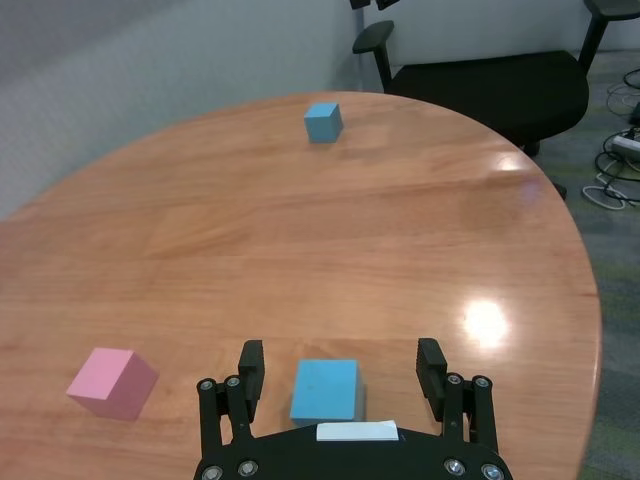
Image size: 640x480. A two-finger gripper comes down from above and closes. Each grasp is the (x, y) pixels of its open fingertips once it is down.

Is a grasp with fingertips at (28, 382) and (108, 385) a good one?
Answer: No

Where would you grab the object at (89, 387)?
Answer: [[86, 436], [163, 358]]

